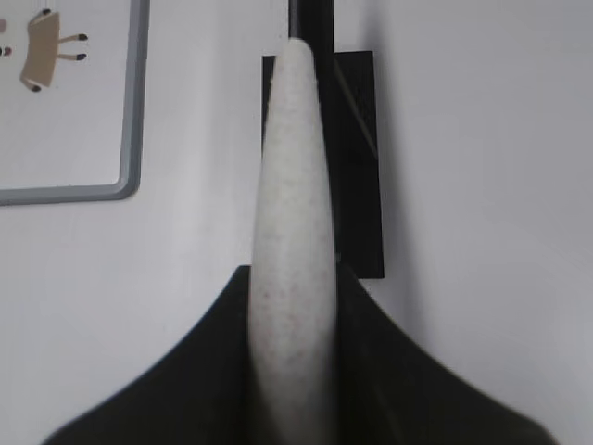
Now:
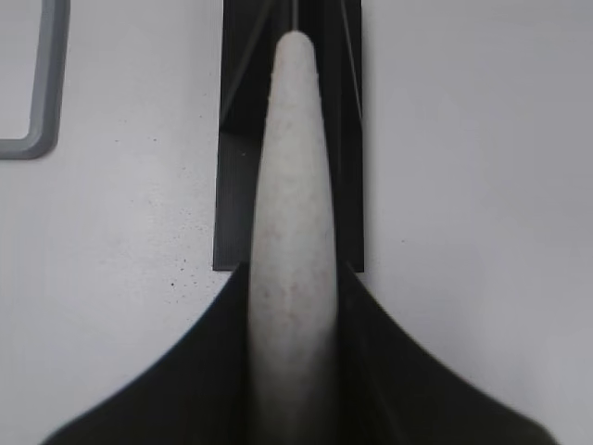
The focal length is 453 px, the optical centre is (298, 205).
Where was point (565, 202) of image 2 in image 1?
[560, 203]
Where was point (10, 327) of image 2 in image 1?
[110, 329]
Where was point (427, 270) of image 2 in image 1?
[439, 267]
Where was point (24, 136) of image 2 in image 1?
[115, 182]
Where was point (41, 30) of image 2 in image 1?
[123, 101]
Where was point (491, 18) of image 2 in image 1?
[480, 53]
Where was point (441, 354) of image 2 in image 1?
[457, 339]
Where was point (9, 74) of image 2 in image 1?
[102, 137]
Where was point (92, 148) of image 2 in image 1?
[164, 187]
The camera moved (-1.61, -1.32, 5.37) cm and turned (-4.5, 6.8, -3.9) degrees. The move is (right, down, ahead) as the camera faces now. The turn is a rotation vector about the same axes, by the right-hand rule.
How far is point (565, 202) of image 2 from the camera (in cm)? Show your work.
Match in image 1: (560, 203)
Lens distortion: small
Without the rotation = (560, 203) rotated by (4.5, -6.8, 3.9) degrees = (494, 184)
Disparity in x = 494 − 565 = -71 px
Pixels from centre = 494 − 298 = 196 px
Depth = (focal length × move right − pixels from centre × move ahead) ÷ disparity = (453 × (-1.61) − 196 × 5.37) ÷ (-71) = (-729.33 − 1052.52) ÷ (-71) = -1781.85 ÷ (-71) = 25.1 cm
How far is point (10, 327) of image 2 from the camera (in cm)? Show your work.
Match in image 1: (110, 329)
Lens distortion: small
Without the rotation = (110, 329) rotated by (4.5, -6.8, 3.9) degrees = (40, 282)
Disparity in y = 282 − 327 = -45 px
Pixels from centre = 282 − 205 = 77 px
Depth = (focal length × move down − pixels from centre × move ahead) ÷ disparity = (453 × (-1.32) − 77 × 5.37) ÷ (-45) = (-597.96 − 413.49) ÷ (-45) = -1011.45 ÷ (-45) = 22.5 cm
